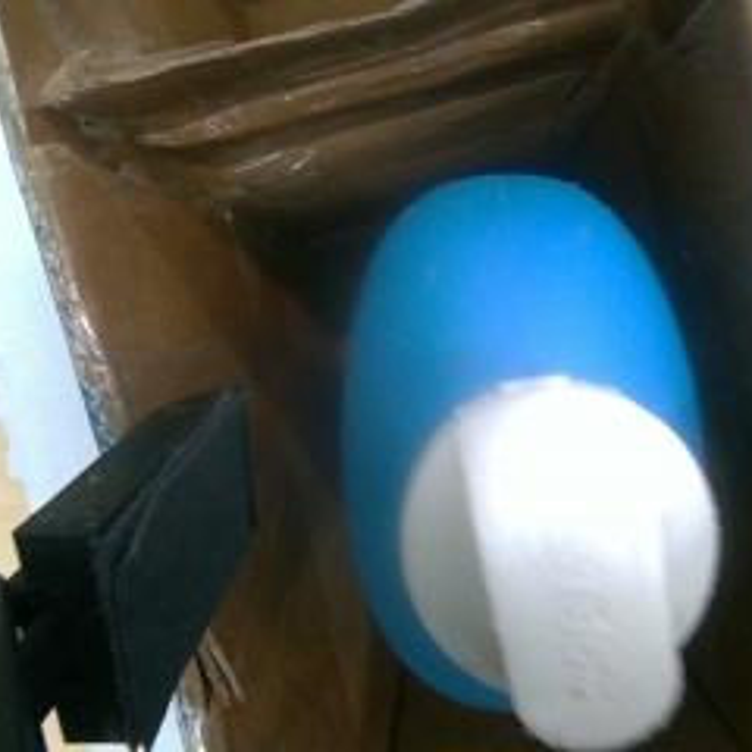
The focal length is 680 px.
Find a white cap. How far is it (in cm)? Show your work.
Position in the image: (562, 534)
Edge pixels: (514, 699), (603, 389)
Size in pixels = sqrt((603 - 514)^2 + (699 - 389)^2) = 323 px
Actual size: about 2.9 cm
Depth = focal length * actual size / size in pixels = 680 * 2.9 / 323 = 6.1 cm
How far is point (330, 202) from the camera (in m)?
0.196
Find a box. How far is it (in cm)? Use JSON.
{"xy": [233, 130], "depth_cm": 12.9}
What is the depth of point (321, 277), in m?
0.240
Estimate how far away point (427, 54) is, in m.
0.123
